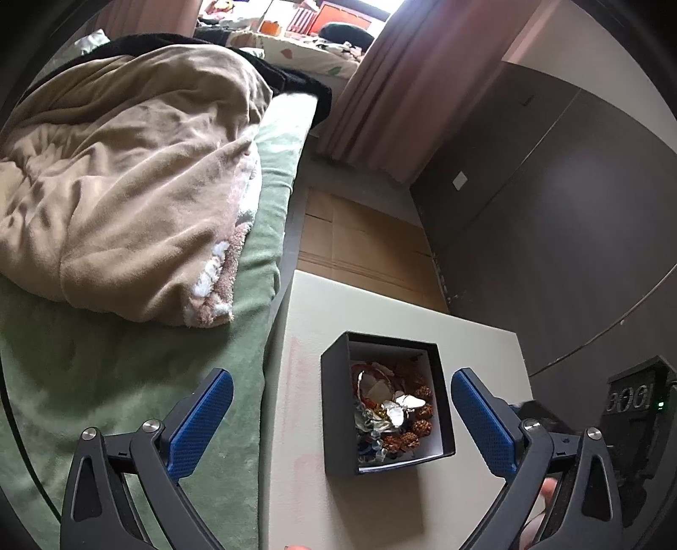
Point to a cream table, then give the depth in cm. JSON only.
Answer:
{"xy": [381, 305], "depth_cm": 32.5}

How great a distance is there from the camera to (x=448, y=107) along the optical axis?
3.545 ft

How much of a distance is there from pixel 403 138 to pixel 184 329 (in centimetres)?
153.1

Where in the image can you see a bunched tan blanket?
(126,178)

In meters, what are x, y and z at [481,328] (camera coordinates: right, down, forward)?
(0.237, 0.057, 0.392)

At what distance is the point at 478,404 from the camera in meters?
0.081

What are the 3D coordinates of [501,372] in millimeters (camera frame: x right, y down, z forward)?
(263, 128, 354)

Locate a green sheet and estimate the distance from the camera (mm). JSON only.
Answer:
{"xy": [126, 372], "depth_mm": 158}

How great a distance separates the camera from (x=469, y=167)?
3.627 feet

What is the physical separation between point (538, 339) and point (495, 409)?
2.694 feet

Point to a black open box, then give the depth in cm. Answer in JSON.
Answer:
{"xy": [336, 406], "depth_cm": 19.6}

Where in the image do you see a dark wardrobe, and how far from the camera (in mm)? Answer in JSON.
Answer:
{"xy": [550, 212], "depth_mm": 663}

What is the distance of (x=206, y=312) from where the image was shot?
0.652 ft

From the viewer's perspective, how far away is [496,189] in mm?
928

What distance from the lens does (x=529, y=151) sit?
74.7 cm

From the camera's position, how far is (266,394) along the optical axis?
22.9cm

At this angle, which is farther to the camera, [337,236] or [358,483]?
[337,236]

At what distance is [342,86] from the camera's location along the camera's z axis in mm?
1100

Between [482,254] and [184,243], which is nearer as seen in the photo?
[184,243]

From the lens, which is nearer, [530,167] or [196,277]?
[196,277]

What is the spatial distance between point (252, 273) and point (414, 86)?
55.12 inches

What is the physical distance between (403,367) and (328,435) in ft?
0.317
